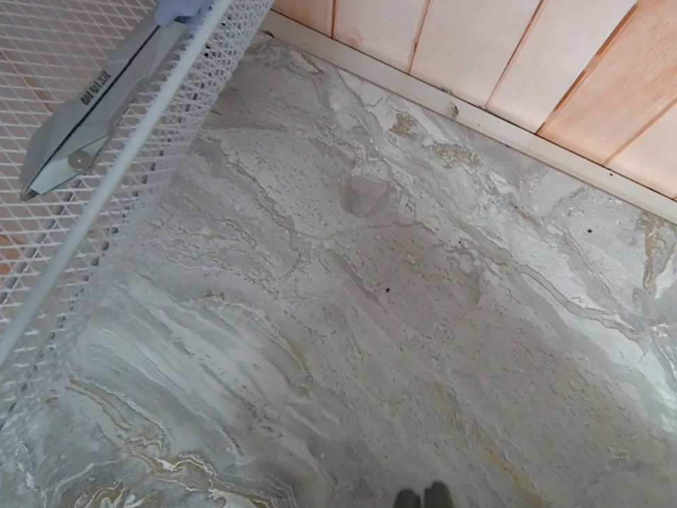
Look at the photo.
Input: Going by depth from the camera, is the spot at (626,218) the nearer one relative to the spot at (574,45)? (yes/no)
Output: No.
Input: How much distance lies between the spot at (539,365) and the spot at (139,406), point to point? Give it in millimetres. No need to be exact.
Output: A straight line from the spot at (539,365) to the spot at (139,406) would be 245 millimetres long.
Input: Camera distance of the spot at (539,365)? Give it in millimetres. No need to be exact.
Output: The camera is separated from the spot at (539,365) by 298 millimetres.
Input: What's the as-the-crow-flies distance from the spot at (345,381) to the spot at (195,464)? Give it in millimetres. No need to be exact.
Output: The actual distance between the spot at (345,381) and the spot at (195,464) is close to 91 millimetres.
